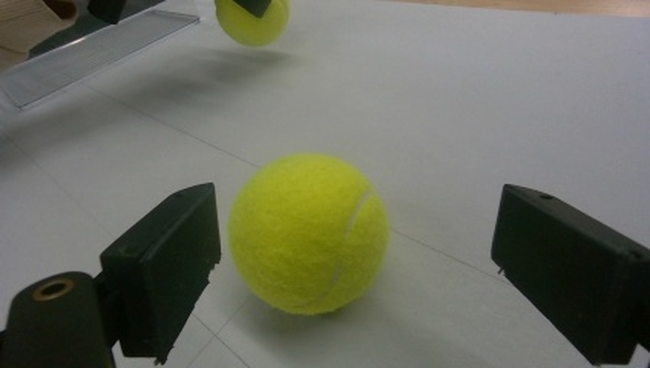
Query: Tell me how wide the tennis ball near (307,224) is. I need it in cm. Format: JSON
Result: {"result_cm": 6.4}
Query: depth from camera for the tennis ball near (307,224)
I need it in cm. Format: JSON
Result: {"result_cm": 12.0}
